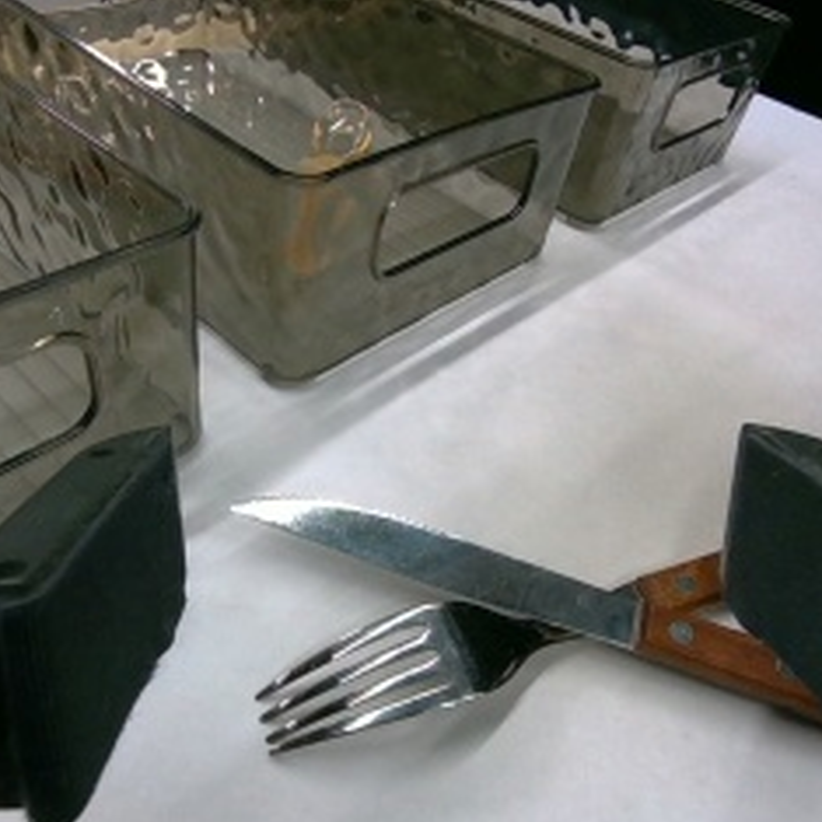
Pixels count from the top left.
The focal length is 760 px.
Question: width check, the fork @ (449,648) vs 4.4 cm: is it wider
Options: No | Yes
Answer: No

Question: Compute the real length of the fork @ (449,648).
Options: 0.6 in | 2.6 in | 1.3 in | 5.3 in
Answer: 2.6 in

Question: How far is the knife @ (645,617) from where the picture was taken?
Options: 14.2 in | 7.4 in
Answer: 7.4 in

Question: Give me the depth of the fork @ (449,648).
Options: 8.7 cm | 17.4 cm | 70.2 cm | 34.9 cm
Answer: 17.4 cm

